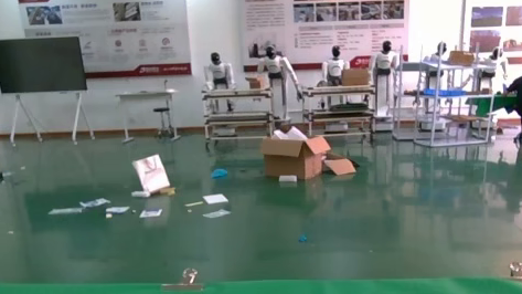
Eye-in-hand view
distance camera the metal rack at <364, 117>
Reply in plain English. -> Roughly 668.2 centimetres from the viewpoint.
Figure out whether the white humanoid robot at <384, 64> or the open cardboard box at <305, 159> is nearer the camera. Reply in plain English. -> The open cardboard box is the nearer one.
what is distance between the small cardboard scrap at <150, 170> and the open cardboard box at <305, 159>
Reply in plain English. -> About 146.4 centimetres apart.
